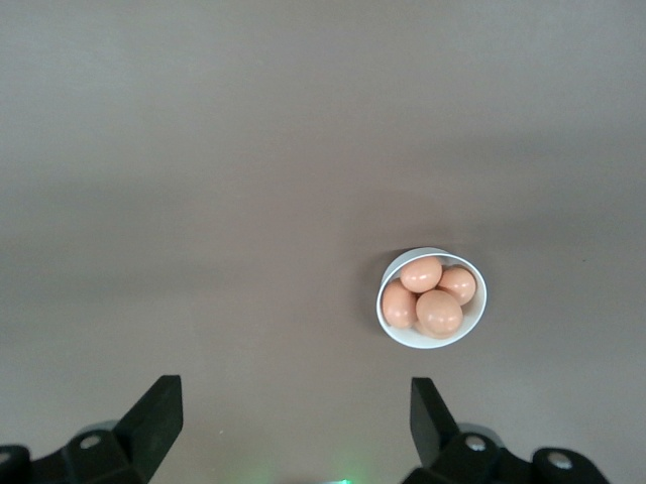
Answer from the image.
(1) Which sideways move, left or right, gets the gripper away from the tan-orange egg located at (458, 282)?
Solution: Left
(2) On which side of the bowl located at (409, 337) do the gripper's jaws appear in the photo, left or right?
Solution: Left
